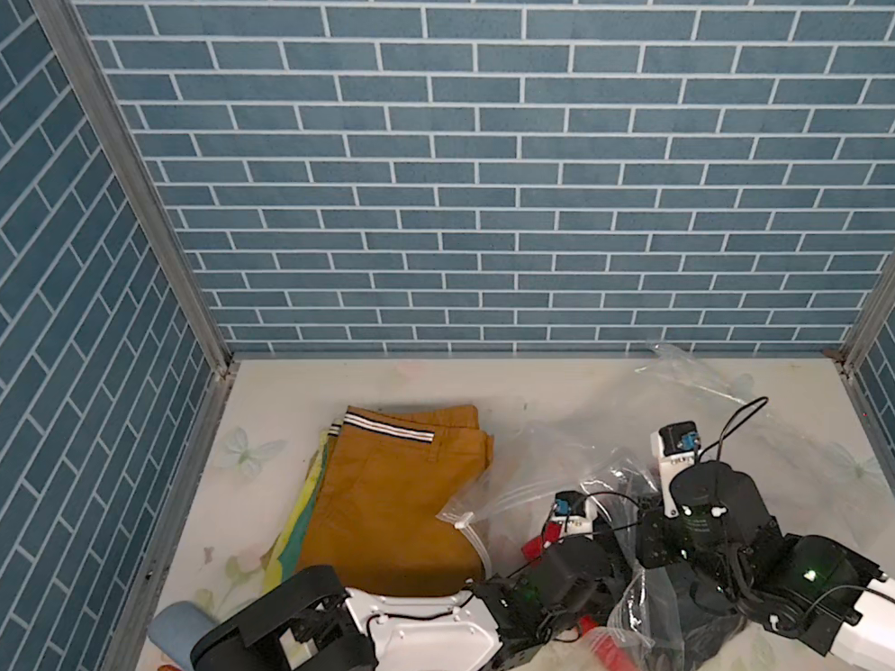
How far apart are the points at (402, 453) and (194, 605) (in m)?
0.355
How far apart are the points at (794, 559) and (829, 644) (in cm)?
6.8
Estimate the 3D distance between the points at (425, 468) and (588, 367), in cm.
42.4
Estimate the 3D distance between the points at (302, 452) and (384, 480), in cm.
22.7
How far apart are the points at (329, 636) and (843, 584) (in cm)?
40.0
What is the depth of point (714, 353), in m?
1.285
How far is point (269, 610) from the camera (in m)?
0.495
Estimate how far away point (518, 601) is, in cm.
68.7
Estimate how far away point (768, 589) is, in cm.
53.2
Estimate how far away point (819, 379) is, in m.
1.219
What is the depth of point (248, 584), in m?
0.942
